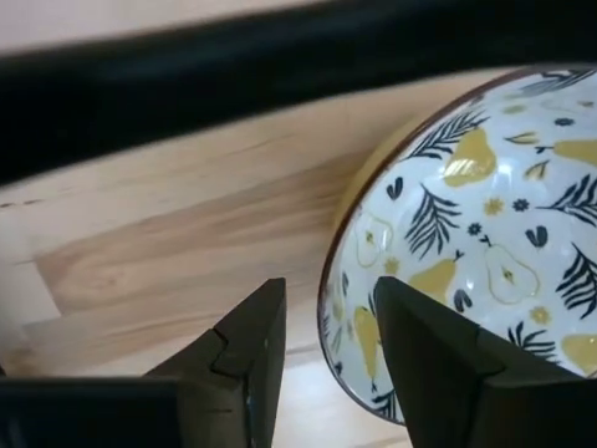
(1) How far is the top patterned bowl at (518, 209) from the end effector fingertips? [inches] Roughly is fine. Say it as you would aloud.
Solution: Four inches.
